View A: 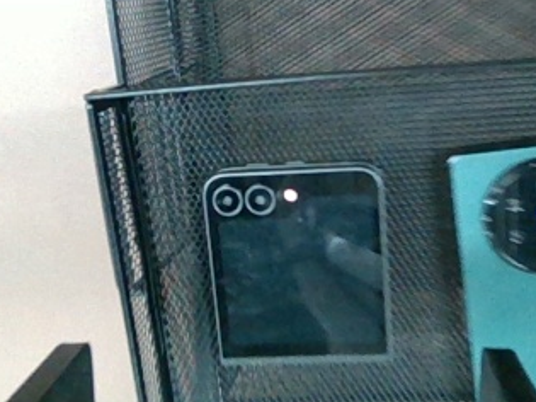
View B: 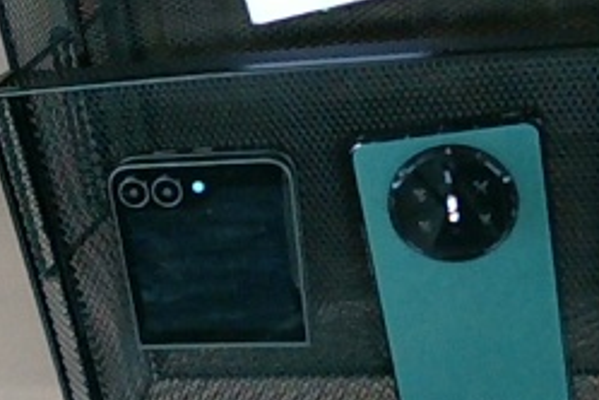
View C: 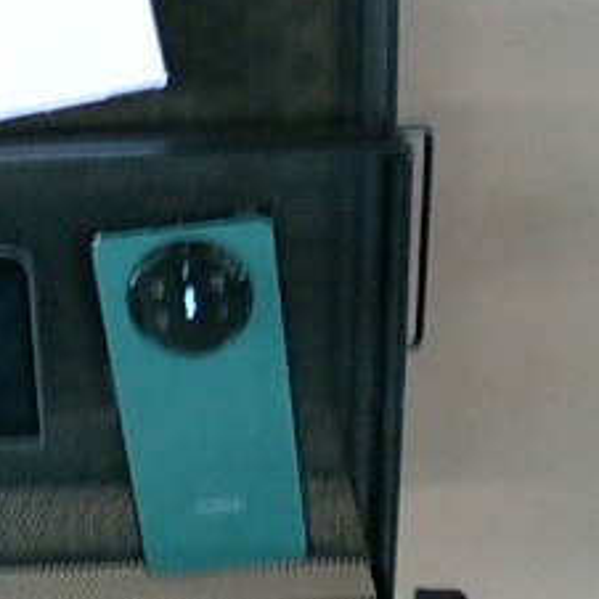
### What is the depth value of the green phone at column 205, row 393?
39.3 centimetres

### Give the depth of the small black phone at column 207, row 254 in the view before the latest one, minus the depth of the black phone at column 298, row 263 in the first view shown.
10.1 centimetres

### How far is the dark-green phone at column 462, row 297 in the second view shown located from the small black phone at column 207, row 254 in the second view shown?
10.0 centimetres

